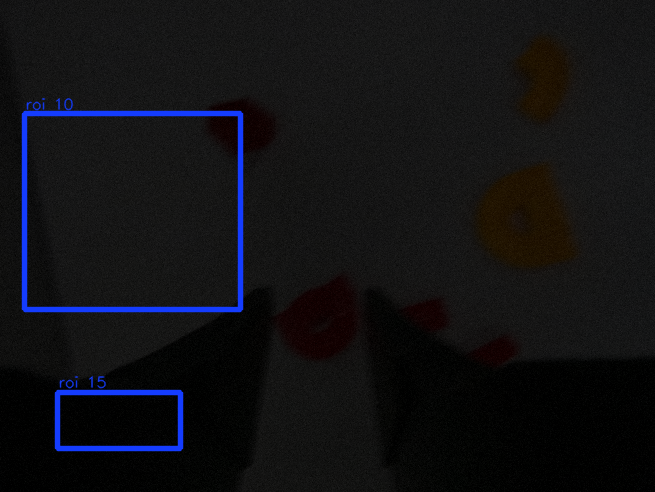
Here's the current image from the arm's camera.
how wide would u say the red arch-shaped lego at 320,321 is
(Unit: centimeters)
4.6

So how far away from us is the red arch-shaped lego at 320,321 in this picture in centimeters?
23.7

